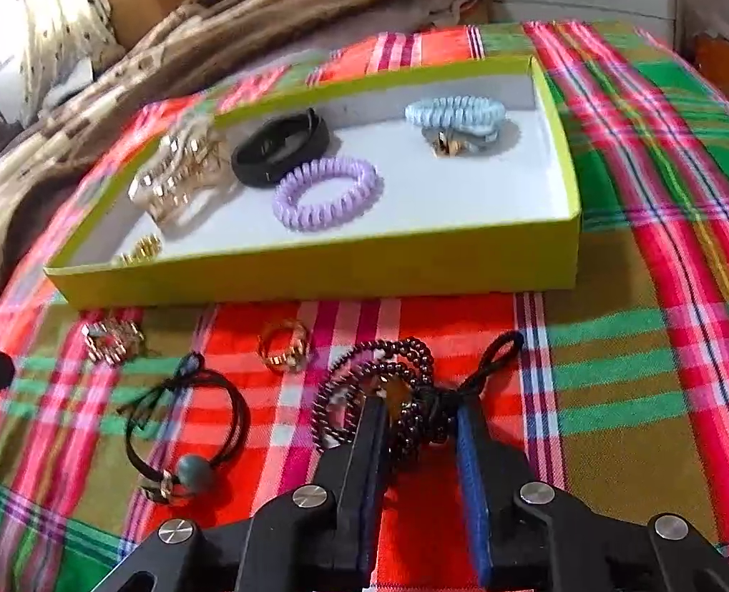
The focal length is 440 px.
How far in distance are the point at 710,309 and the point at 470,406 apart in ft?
0.322

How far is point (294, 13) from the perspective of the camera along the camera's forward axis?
0.610 metres

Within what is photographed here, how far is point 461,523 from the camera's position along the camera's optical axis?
0.351 feet

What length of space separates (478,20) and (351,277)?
0.893 m

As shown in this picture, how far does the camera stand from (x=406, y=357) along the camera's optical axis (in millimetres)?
141

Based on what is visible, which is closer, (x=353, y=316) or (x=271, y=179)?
(x=353, y=316)

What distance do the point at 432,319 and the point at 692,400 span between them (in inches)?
3.71

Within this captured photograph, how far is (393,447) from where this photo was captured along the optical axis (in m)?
0.117

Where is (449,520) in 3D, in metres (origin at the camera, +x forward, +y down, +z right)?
(0.108, 0.062, 0.022)

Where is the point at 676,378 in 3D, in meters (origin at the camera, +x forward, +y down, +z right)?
(0.112, 0.026, 0.097)

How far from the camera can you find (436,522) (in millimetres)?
109

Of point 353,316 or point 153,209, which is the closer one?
point 353,316

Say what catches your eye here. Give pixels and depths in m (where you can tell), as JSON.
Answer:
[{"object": "gold ring", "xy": [283, 347]}, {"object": "bunched dark beaded bracelet", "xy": [350, 386]}, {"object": "yellow-green box", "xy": [314, 272], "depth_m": 0.160}, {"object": "black hair tie", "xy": [185, 422]}]

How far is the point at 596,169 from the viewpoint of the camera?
18.1 cm

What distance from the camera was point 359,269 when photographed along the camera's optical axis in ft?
0.507

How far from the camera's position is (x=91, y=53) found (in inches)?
74.45

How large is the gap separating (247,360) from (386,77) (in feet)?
0.601

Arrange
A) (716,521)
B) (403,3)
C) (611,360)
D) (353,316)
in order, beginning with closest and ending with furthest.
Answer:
1. (716,521)
2. (611,360)
3. (353,316)
4. (403,3)
